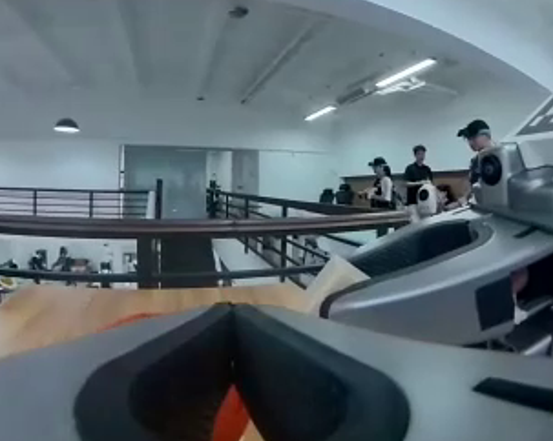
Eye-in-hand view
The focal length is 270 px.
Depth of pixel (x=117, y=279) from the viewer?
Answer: 40.0 in, roughly.
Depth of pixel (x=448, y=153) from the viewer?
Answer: 192.5 in, roughly.
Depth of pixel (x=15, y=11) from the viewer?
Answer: 81.0 in, roughly.
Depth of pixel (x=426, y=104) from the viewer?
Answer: 201.6 in, roughly.
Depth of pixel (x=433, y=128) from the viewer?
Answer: 199.5 in, roughly.
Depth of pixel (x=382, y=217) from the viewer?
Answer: 57.5 in, roughly.
